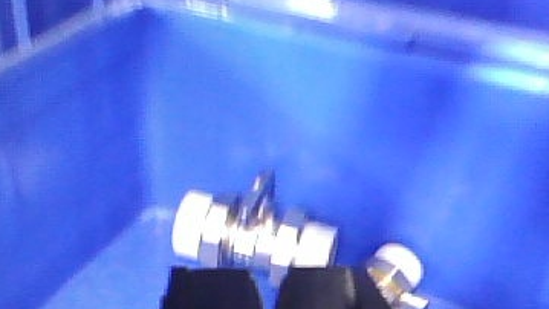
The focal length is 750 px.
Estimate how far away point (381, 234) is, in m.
0.465
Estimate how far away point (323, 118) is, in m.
0.455
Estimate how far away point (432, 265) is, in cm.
45.9
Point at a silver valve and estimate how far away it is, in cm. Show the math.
Position in the image: (239, 230)
Endpoints: (179, 205), (335, 243)
Span in pixels = sqrt((335 - 179)^2 + (243 - 205)^2) = 161 px
True span ≈ 10.1 cm
Distance = focal length * true span / span in pixels = 750 * 10.1 / 161 = 47.0 cm
